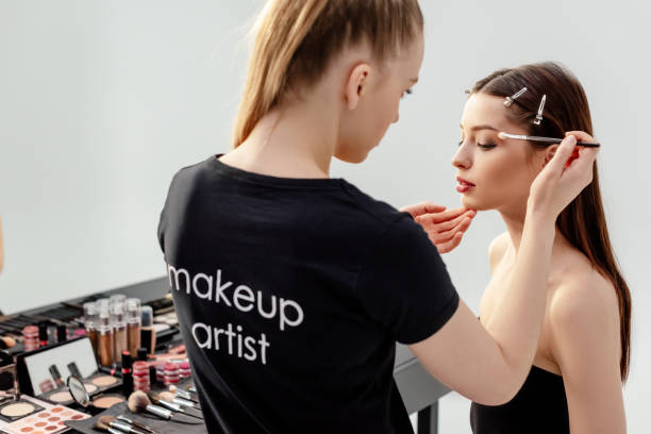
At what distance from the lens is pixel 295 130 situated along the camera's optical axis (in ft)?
2.04

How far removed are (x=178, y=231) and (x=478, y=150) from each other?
519mm

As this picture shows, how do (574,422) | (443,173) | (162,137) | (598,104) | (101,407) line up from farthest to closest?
1. (162,137)
2. (443,173)
3. (598,104)
4. (101,407)
5. (574,422)

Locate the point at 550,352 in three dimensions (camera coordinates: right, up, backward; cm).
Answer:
(33, -20, -93)

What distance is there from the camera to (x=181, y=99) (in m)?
3.37

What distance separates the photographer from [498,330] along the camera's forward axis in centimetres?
67

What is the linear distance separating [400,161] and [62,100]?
161cm

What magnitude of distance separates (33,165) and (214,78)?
1051 mm

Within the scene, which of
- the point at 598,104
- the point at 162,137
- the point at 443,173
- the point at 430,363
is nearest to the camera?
the point at 430,363

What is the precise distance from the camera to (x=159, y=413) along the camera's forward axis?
4.10 ft

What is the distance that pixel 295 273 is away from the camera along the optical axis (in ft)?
1.89

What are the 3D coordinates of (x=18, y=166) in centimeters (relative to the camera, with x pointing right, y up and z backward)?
(-140, 23, -288)

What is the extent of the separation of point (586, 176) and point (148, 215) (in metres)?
2.90

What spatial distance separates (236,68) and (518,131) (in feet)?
9.16

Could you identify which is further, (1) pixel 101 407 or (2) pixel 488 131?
(1) pixel 101 407

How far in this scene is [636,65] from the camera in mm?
2117

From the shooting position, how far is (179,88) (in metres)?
3.36

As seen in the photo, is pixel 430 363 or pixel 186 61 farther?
pixel 186 61

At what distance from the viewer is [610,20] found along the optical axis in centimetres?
217

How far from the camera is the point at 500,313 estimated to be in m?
0.68

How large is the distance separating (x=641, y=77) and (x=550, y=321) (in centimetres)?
154

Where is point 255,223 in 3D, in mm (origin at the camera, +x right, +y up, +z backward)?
(-65, -6, -589)
